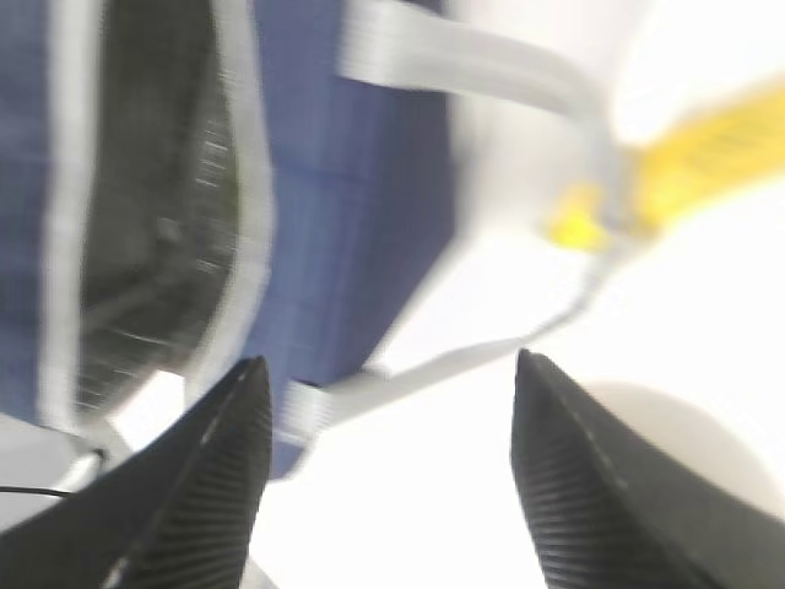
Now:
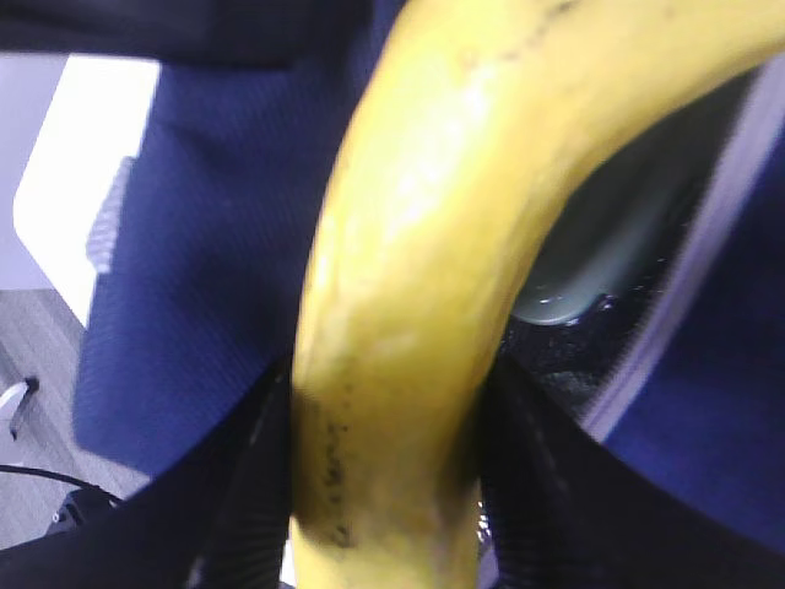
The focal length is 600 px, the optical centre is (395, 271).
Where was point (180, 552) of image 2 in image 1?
on the gripper
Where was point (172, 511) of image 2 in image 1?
on the gripper
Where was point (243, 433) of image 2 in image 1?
on the gripper
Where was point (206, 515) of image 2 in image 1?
on the gripper
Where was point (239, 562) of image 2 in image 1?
on the gripper
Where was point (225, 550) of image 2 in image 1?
on the gripper
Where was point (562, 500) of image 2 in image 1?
on the gripper
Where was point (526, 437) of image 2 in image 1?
on the gripper
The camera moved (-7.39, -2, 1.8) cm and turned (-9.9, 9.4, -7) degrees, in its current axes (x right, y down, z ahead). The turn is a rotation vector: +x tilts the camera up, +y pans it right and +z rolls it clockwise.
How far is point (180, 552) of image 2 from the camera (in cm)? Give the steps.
Same point in image 1: it moves with the camera, so can't triangulate
Depth ≈ 6.1 cm
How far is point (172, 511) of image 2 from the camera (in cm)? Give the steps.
Same point in image 1: it moves with the camera, so can't triangulate
Depth ≈ 7.0 cm
